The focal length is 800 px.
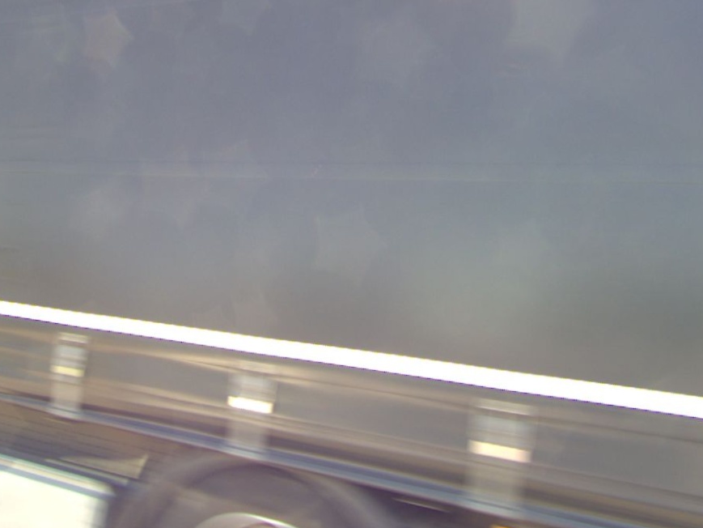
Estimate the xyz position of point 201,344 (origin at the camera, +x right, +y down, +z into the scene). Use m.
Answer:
(-0.51, 0.26, 2.67)

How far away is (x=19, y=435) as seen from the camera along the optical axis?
116 inches

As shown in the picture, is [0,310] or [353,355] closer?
[353,355]

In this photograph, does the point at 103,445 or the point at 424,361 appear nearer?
the point at 424,361

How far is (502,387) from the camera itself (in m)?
2.26

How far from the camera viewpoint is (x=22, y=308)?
2978mm

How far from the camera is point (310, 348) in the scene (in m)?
2.50

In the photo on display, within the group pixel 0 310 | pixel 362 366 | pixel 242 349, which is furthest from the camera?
pixel 0 310

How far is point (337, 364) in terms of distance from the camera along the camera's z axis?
95.3 inches

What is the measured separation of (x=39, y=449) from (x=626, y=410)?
2.58 metres

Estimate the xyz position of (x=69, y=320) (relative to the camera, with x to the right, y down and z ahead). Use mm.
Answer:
(-1060, 200, 2883)

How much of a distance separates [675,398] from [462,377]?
0.51 m

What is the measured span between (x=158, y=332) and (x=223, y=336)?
27 centimetres

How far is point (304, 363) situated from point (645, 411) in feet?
3.07

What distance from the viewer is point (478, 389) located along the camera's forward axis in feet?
7.51

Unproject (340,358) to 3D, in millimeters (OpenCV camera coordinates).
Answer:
(-39, 272, 2409)

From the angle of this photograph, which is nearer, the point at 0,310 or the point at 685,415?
the point at 685,415

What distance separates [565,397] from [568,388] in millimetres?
25

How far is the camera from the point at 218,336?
2.63 meters

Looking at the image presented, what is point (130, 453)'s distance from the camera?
3.30 m

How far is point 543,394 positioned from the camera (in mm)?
2229

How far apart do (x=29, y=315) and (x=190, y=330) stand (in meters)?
0.75

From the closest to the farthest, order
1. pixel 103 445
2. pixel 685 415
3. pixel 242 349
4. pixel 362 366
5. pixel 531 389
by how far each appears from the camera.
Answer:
pixel 685 415 → pixel 531 389 → pixel 362 366 → pixel 242 349 → pixel 103 445
